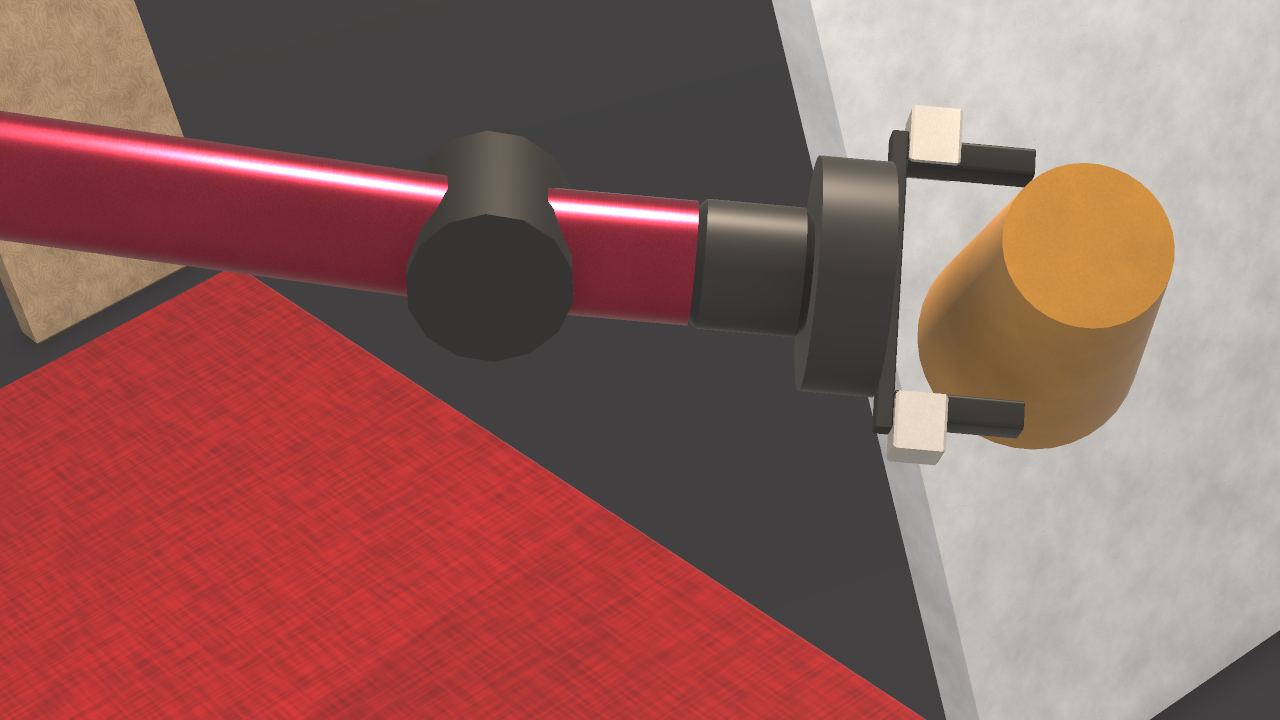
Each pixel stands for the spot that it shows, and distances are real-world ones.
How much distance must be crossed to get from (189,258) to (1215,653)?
6.247 ft

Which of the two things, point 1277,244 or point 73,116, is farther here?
point 73,116

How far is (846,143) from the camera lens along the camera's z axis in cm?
231.2

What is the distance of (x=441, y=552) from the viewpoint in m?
1.617

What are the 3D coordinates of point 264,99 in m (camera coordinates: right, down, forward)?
(-0.551, -0.382, 4.381)

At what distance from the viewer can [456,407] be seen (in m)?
3.507

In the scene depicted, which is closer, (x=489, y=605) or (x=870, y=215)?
(x=870, y=215)

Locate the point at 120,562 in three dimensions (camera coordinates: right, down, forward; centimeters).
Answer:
(-29.4, 11.5, 168.8)

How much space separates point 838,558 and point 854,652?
6.37 inches

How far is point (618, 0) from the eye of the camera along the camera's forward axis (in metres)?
4.373

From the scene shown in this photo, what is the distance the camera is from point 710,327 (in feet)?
3.364

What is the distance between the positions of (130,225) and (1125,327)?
33.0 cm

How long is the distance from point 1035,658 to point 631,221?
5.494 ft

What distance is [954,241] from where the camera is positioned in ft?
7.900

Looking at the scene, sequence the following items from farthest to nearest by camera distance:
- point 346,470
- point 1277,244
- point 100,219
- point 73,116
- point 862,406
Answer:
point 73,116
point 862,406
point 1277,244
point 346,470
point 100,219

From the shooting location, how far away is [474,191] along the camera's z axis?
1004 millimetres

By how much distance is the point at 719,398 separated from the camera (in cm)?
338.4

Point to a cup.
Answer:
[1052, 303]
